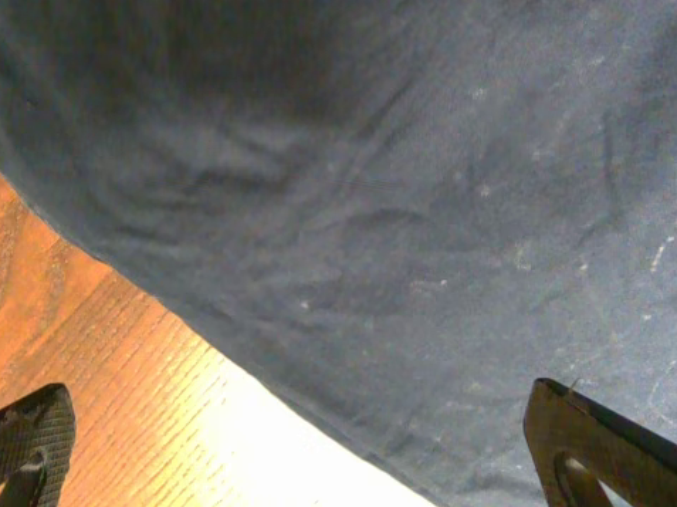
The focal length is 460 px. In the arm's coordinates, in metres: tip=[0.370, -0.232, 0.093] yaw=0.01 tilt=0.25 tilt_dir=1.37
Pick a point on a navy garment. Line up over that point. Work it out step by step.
Navy garment: pixel (417, 188)
Going straight down, the gripper lands at: (283, 292)
Offset right in the picture ≈ 0.052 m
Offset up in the picture ≈ 0.043 m
Picture right, in the arm's axes = (cos(yaw), sin(yaw)) = (cos(0.01), sin(0.01)) = (1.000, 0.010)
Picture up, in the arm's axes = (-sin(yaw), cos(yaw)) = (-0.010, 1.000)
Move = offset right · picture right + offset up · picture up = 0.052 · (1.000, 0.010) + 0.043 · (-0.010, 1.000) = (0.052, 0.044) m
Goal = tip + move = (0.370, -0.232) + (0.052, 0.044) = (0.422, -0.188) m
Distance to move = √(0.052² + 0.044²) = 0.068 m
Lined up before the move (within 0.02 m)? 0.068 ≥ 0.02, so no
